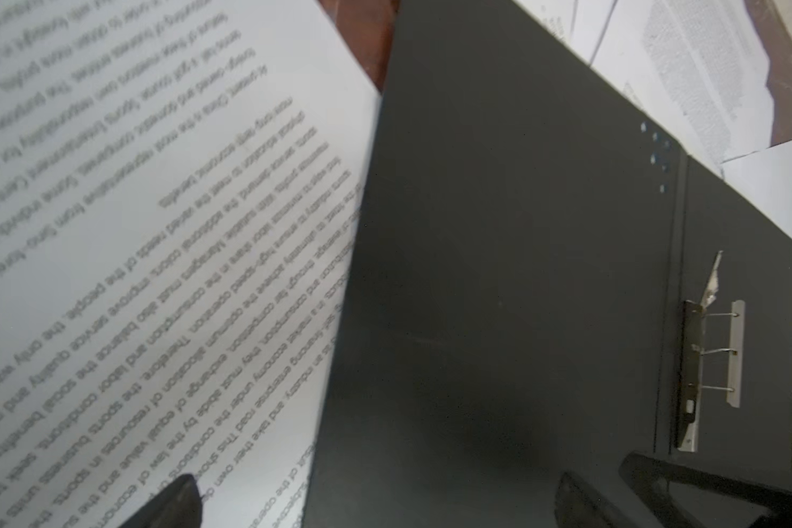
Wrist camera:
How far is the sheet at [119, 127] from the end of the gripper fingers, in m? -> 0.124 metres.
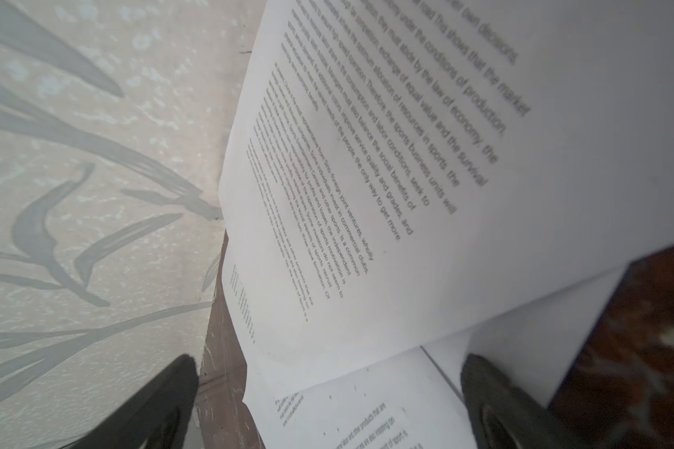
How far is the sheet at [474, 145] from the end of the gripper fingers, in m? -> 0.086 metres.
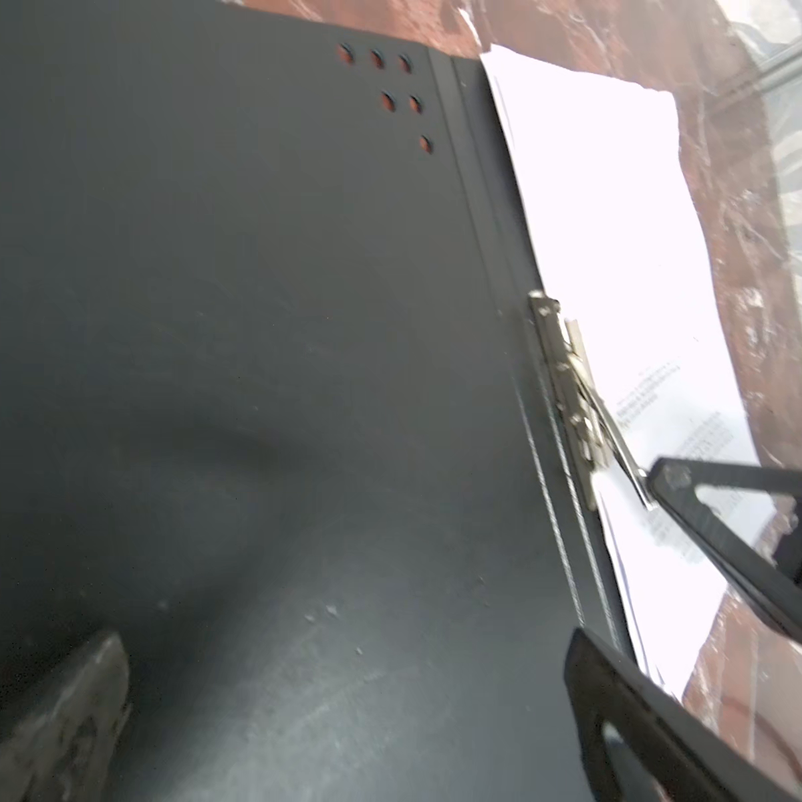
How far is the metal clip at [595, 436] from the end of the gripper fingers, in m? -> 0.176 metres.
